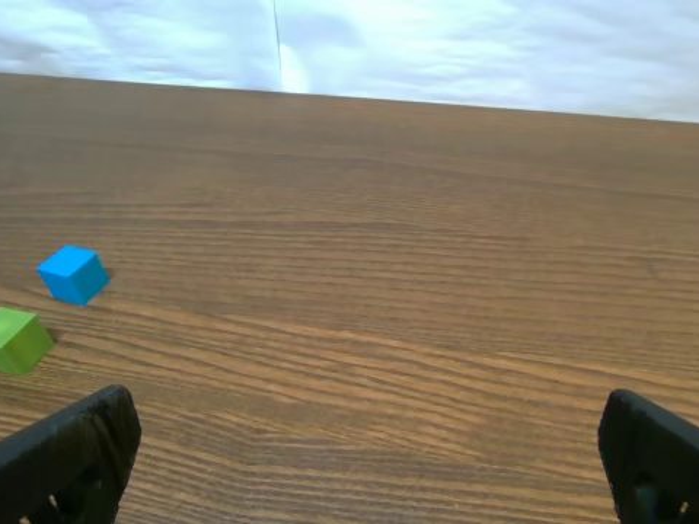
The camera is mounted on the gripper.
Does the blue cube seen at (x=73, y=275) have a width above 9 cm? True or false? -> False
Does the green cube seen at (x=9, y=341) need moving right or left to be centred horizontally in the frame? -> Right
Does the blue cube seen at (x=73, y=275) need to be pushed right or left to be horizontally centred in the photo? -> Right
